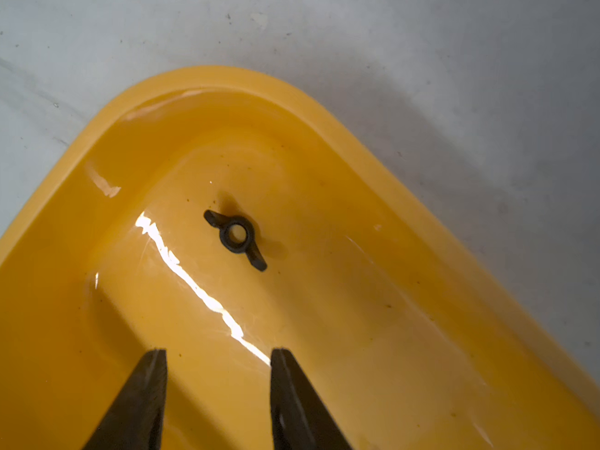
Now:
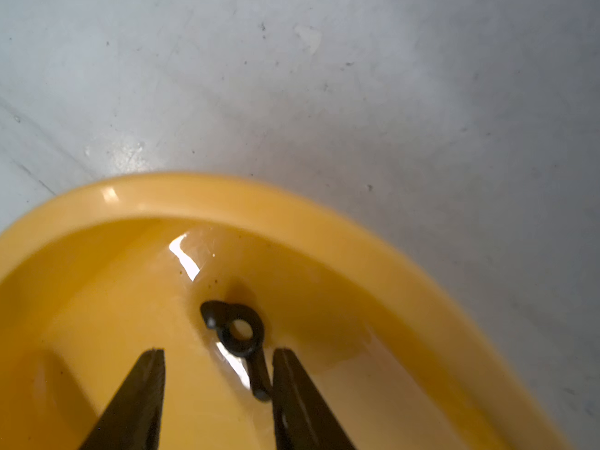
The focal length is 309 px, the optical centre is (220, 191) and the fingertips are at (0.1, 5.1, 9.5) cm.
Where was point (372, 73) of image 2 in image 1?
[304, 38]
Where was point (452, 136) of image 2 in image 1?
[362, 72]
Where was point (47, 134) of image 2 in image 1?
[79, 113]
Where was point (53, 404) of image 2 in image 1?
[95, 329]
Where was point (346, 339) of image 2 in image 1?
[313, 231]
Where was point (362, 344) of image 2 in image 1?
[327, 232]
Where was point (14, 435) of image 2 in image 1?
[68, 350]
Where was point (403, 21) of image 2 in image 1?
[319, 1]
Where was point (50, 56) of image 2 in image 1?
[79, 55]
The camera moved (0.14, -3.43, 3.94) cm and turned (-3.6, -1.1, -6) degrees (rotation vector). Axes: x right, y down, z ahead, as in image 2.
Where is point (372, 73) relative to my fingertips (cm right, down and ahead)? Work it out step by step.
In image 1: (304, 38)
Lens distortion: small, but non-square pixels can throw off triangulation
Depth by eye ≈ 9.1 cm
Right of the camera ≈ 4.5 cm
Down from the camera ≈ -3.2 cm
Offset = (right, down, depth) − fingertips = (4.5, -3.2, 9.1) − (0.1, 5.1, 9.5) = (4.4, -8.3, -0.4) cm
Would the fingertips close on that exact spot? no
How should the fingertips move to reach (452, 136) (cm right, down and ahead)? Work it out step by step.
In image 1: (362, 72)
Lens distortion: small, but non-square pixels can throw off triangulation
Depth by eye ≈ 8.9 cm
Right of the camera = (x − centre x) × depth / focal length = (452 − 220) × 8.9 / 309 = 6.7 cm
Down from the camera = (y − centre y) × depth / focal length = (136 − 191) × 8.9 / 309 = -1.6 cm
Offset = (right, down, depth) − fingertips = (6.7, -1.6, 8.9) − (0.1, 5.1, 9.5) = (6.6, -6.7, -0.6) cm
Would the fingertips close on that exact spot? no
